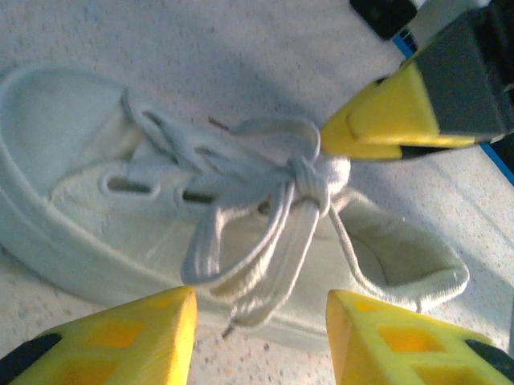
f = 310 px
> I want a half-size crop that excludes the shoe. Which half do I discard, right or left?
left
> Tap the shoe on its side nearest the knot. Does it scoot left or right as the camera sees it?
left
